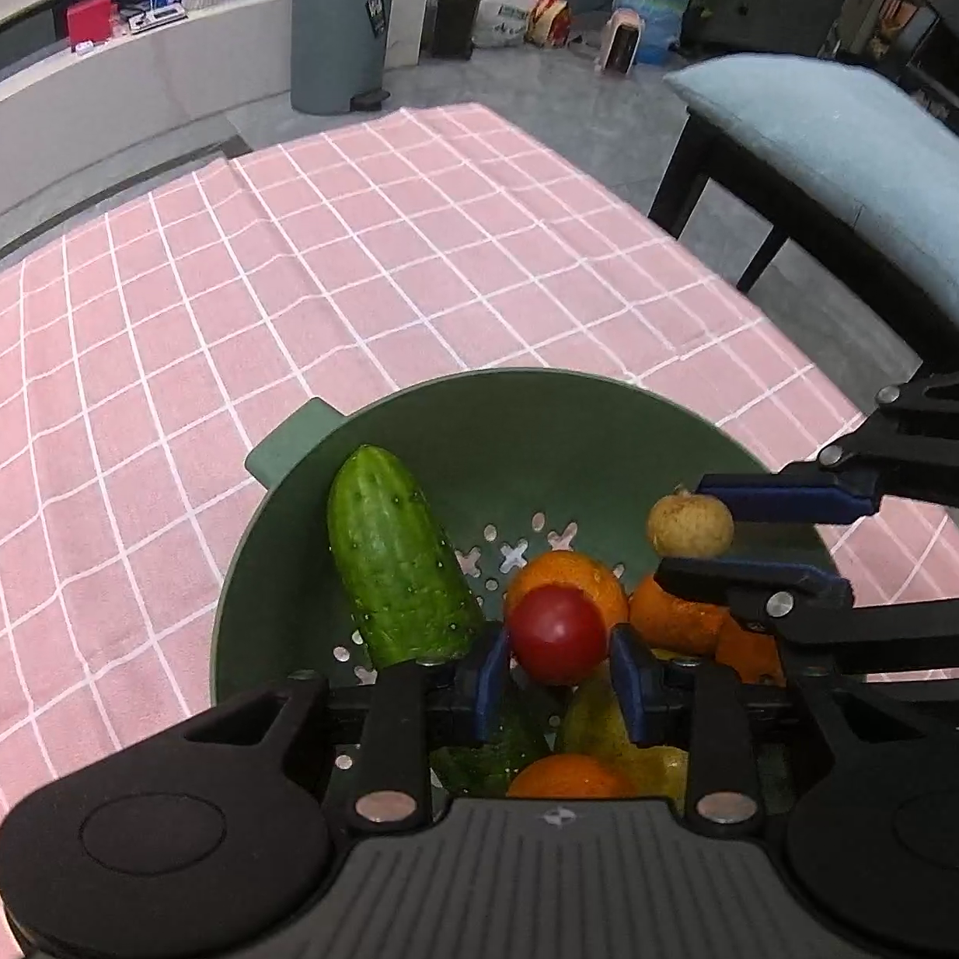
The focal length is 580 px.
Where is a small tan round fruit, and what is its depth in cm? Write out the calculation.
Pixel: (690, 522)
Endpoints: (646, 524), (734, 524)
Span in the image = 734 − 646 = 88 px
Actual span ≈ 2.7 cm
Depth = focal length × actual span ÷ span in the image = 580 × 2.7 ÷ 88 = 17.8 cm
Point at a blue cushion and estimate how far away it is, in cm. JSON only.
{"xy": [867, 176], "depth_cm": 40.2}
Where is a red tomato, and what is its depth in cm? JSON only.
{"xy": [560, 631], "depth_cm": 14.8}
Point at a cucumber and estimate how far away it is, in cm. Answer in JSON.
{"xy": [401, 565], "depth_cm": 15.9}
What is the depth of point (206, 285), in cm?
28.4
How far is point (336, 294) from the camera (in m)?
0.301
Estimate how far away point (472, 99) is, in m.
1.347
